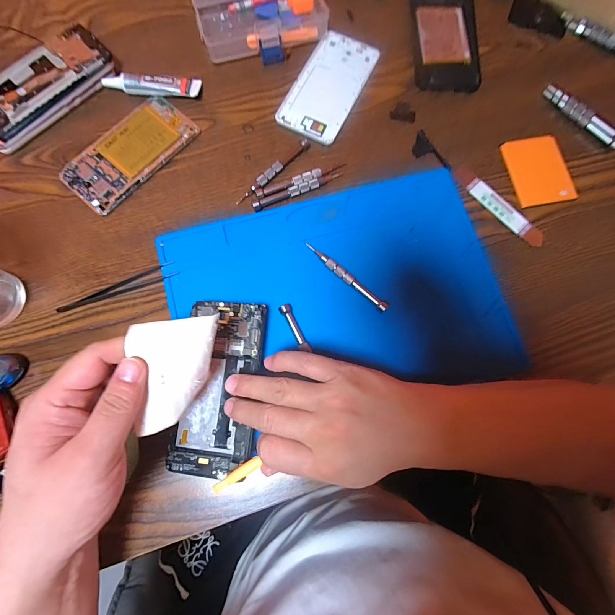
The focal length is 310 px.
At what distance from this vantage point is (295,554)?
33.5cm

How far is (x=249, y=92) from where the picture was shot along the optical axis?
36.2 centimetres

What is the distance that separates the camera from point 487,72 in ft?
1.245

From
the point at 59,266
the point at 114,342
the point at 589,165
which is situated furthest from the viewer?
the point at 589,165

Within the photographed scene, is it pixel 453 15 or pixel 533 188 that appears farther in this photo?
pixel 453 15

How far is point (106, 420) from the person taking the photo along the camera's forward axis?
0.604 ft

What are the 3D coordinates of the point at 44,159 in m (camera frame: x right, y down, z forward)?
(-0.285, -0.161, 0.333)

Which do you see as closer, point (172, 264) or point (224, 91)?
point (172, 264)

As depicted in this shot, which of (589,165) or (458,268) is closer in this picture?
(458,268)

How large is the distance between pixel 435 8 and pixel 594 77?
0.707 ft

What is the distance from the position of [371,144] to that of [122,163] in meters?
0.270

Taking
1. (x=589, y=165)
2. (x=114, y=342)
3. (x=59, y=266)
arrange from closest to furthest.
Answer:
(x=114, y=342) < (x=59, y=266) < (x=589, y=165)

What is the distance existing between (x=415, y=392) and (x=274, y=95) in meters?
0.359

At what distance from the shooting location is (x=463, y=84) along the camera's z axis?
369mm

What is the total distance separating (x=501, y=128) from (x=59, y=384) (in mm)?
485

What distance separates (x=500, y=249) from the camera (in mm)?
325

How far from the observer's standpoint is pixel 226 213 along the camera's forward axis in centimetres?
32.6

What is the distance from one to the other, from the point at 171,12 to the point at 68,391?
1.524 ft

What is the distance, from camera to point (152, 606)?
17.16 inches

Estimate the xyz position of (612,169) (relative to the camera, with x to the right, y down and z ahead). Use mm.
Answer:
(353, -160, 355)

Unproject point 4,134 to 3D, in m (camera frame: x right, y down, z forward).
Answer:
(-0.317, -0.181, 0.321)

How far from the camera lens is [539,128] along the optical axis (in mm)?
367

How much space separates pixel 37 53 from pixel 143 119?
0.145 m
